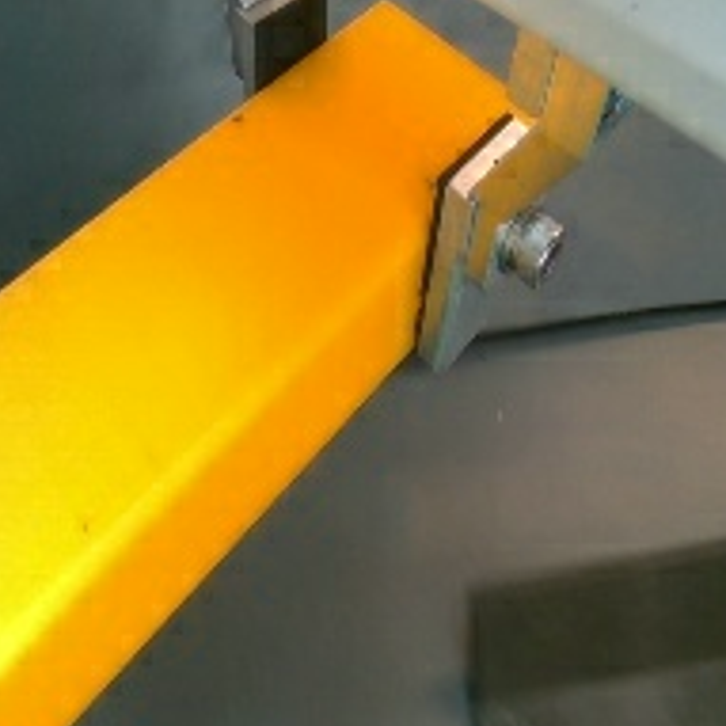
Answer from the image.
Which has the larger distance to the camera, point x=203, y=233 or point x=689, y=636?
point x=689, y=636
how far is it point x=689, y=636 to point x=587, y=233
Use cm. Digits only.
16.9
How much distance separates the camera from point x=39, y=636? Use cm. Digits only.
7.9
